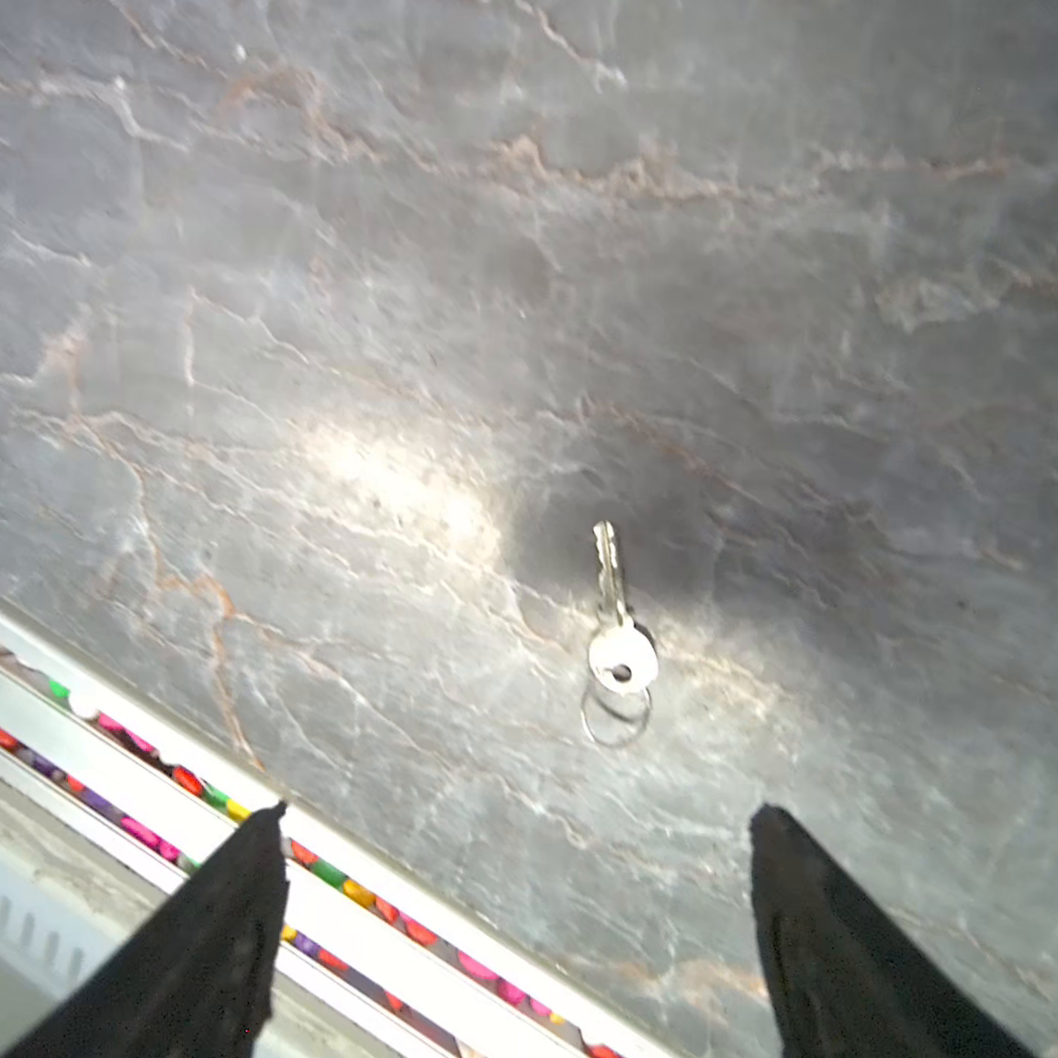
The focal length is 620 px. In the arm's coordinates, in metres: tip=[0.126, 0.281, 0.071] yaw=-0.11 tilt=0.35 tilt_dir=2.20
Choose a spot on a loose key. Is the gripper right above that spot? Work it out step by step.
Loose key: pixel (618, 643)
Spot straight below the gripper: (570, 654)
Offset right in the image ≈ 0.012 m
Offset up in the image ≈ 0.004 m
Image right, in the arm's axes = (cos(yaw), sin(yaw)) = (cos(-0.11), sin(-0.11)) = (0.994, -0.110)
Image up, in the arm's axes = (-sin(yaw), cos(yaw)) = (0.110, 0.994)
Move = offset right × image right + offset up × image up = 0.012 × (0.994, -0.110) + 0.004 × (0.110, 0.994) = (0.012, 0.003) m
Goal = tip + move = (0.126, 0.281) + (0.012, 0.003) = (0.138, 0.284) m
Distance to move = √(0.012² + 0.003²) = 0.012 m
Lined up (within 0.02 m)? 0.012 < 0.02, so yes
